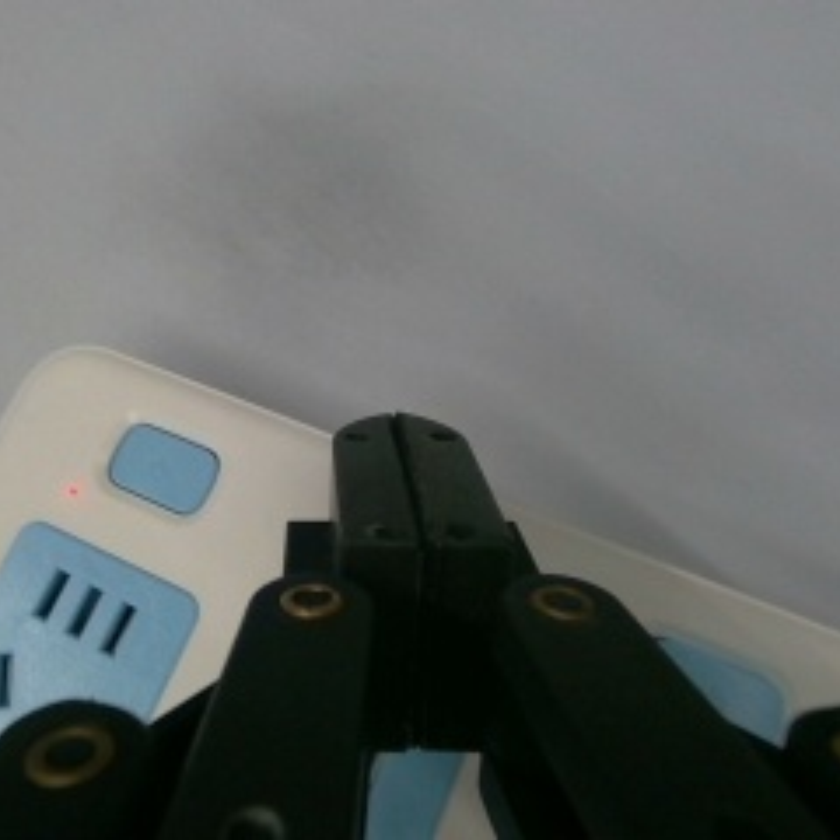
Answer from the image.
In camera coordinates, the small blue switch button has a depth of 0.122 metres.
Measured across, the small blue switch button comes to 0.012 metres.
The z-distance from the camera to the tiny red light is 0.123 metres.
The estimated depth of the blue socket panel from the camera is 0.115 metres.
